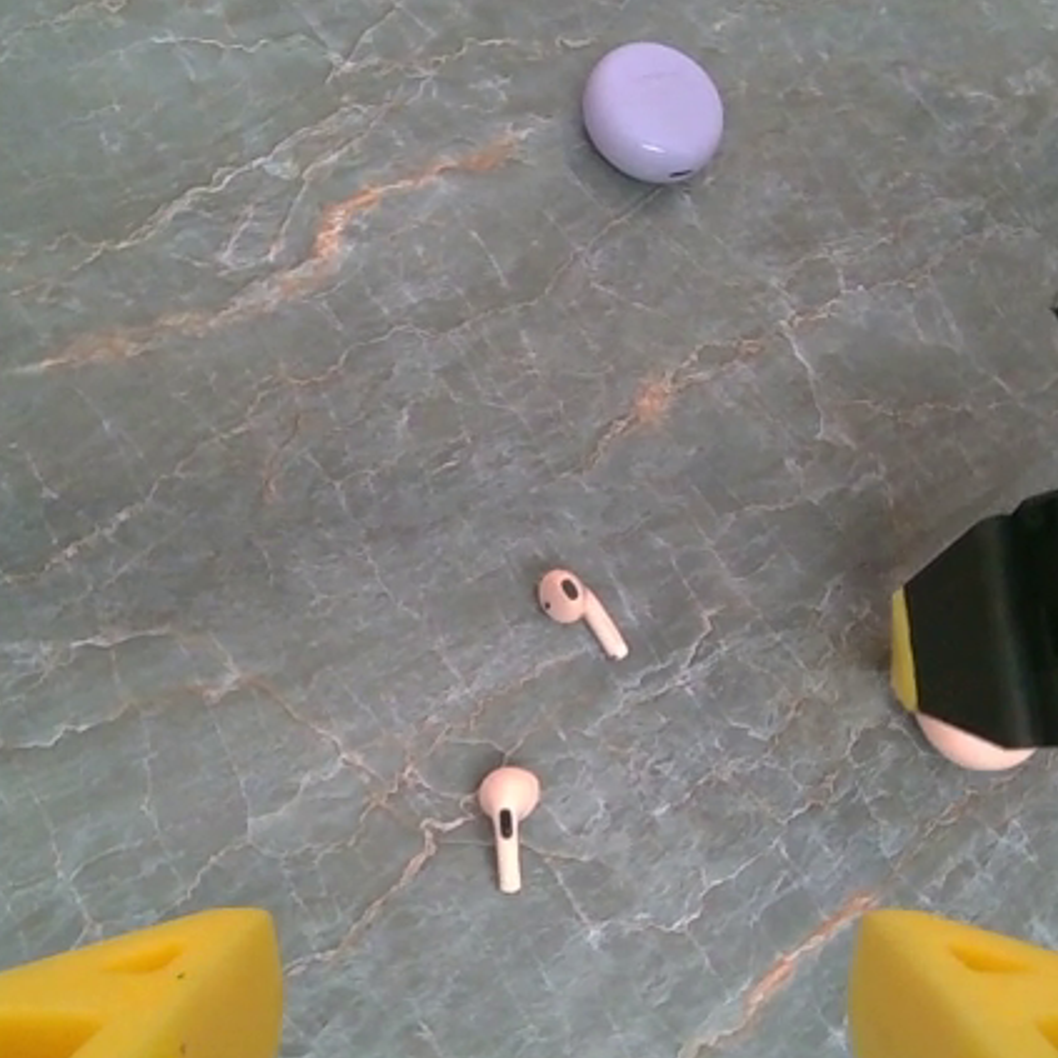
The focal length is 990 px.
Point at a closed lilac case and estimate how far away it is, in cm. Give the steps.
Pixel: (656, 111)
Edges: (599, 60), (704, 165)
Span in pixels = sqrt((704 - 599)^2 + (165 - 60)^2) = 148 px
Physical span ≈ 5.0 cm
Distance = focal length * physical span / span in pixels = 990 * 5.0 / 148 = 33.4 cm
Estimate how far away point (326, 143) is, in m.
0.313
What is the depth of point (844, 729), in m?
0.308
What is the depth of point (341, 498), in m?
0.283
